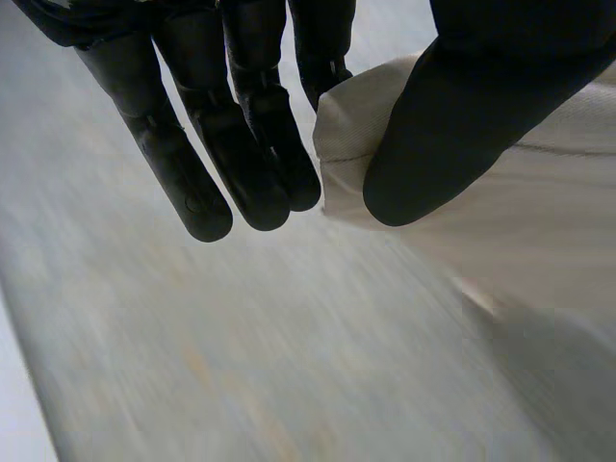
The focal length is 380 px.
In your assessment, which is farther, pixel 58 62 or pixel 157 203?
pixel 58 62

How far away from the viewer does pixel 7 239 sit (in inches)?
26.40

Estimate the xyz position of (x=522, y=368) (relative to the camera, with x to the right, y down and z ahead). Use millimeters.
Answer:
(286, 180, 503)

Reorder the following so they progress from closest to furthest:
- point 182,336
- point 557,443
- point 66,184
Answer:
point 557,443, point 182,336, point 66,184

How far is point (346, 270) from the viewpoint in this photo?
581 millimetres

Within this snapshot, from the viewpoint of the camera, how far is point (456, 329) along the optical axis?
0.531 metres

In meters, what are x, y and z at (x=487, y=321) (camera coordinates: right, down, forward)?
(0.252, 0.124, 0.530)

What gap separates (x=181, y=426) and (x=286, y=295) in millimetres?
231

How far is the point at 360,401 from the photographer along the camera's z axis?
509mm

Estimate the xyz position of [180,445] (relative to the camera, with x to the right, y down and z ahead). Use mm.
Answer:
(-176, 289, 512)

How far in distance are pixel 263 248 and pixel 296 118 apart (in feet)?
0.865

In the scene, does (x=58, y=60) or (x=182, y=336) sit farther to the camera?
(x=58, y=60)

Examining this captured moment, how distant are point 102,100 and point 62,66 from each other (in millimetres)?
156

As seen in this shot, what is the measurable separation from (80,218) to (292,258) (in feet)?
1.287

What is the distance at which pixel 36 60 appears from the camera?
83.9 centimetres

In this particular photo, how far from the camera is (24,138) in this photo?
754mm

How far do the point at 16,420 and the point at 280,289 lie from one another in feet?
1.392

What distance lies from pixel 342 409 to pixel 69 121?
2.452 feet

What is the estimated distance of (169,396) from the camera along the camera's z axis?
538mm

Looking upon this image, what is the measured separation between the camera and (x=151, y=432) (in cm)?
52.2

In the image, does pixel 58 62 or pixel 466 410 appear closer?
pixel 466 410

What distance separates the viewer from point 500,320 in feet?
1.737

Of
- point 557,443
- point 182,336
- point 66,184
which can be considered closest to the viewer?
point 557,443
